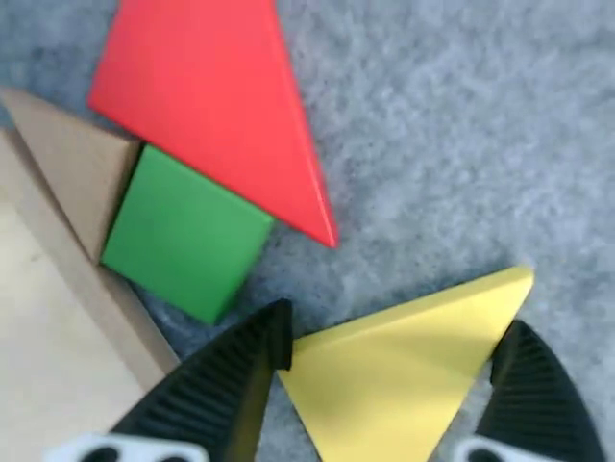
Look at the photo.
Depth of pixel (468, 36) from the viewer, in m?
0.091 m
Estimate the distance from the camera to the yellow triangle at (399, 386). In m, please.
0.112 m
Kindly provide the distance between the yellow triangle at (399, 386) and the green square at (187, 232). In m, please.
0.066 m
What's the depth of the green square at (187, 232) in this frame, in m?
0.106 m
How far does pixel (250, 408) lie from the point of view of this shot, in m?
0.090 m
